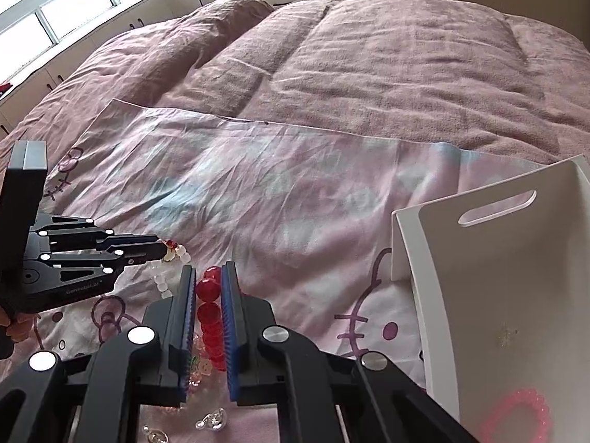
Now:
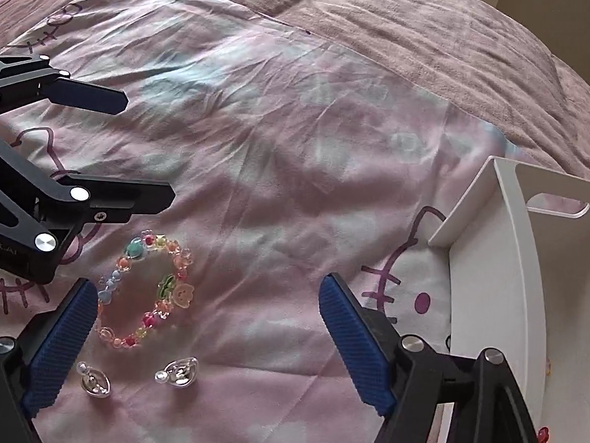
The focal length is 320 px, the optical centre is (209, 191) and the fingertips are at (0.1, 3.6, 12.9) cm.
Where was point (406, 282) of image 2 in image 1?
[373, 318]
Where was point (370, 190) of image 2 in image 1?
[331, 254]
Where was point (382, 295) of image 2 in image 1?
[353, 334]
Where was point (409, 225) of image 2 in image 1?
[369, 271]
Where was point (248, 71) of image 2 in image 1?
[222, 181]
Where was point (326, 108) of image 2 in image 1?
[288, 194]
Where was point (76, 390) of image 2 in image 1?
out of view
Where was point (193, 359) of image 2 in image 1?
[221, 409]
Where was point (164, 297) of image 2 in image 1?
[194, 371]
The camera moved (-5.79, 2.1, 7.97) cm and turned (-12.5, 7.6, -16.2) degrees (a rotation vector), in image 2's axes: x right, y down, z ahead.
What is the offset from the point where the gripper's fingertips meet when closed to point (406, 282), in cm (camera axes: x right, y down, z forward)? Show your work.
Match in image 1: (373, 318)
Lens distortion: too large to triangulate
Depth ≈ 18.4 cm
Right of the camera ≈ 13.6 cm
Down from the camera ≈ 6.3 cm
Offset = (right, down, depth) - fingertips = (13.6, 6.3, 18.4) - (0.1, 3.6, 12.9) = (13.5, 2.7, 5.5) cm
Would closing now pinch that exact spot? no
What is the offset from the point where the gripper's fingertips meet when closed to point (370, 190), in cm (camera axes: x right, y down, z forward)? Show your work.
Match in image 1: (331, 254)
Lens distortion: too large to triangulate
Depth ≈ 22.1 cm
Right of the camera ≈ 12.2 cm
Down from the camera ≈ -0.1 cm
Offset = (right, down, depth) - fingertips = (12.2, -0.1, 22.1) - (0.1, 3.6, 12.9) = (12.1, -3.7, 9.2) cm
Would closing now pinch that exact spot? no
